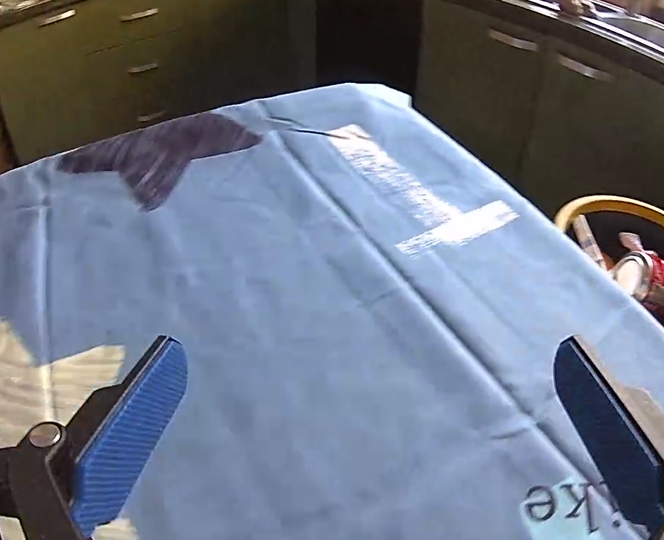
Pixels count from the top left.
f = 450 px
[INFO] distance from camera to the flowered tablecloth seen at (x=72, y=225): No flowered tablecloth visible
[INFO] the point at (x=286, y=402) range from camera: 25.4 centimeters
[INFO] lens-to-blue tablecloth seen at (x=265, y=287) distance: 32.0 centimeters
